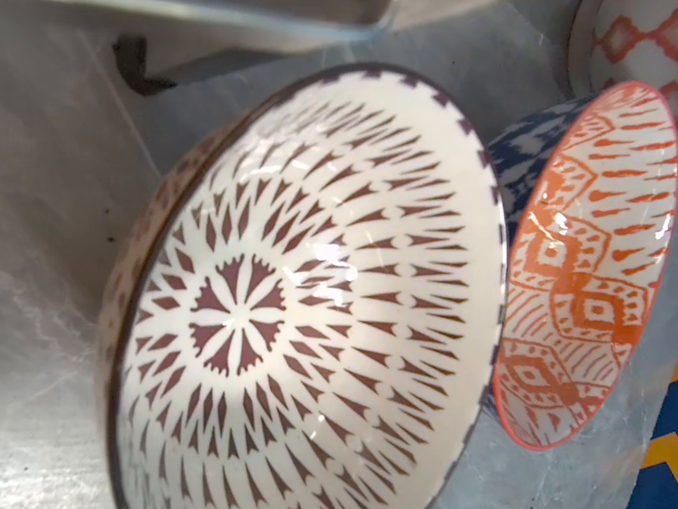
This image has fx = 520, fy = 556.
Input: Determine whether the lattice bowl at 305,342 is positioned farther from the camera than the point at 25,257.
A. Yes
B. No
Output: A.
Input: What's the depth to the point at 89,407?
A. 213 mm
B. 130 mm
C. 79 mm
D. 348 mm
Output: B.
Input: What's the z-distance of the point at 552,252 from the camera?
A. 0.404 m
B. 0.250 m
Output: B.
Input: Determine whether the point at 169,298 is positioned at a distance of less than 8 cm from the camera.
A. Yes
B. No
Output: B.
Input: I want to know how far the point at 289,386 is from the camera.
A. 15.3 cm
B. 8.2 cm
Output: A.
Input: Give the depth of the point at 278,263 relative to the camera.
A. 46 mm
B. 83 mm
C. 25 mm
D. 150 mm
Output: D.
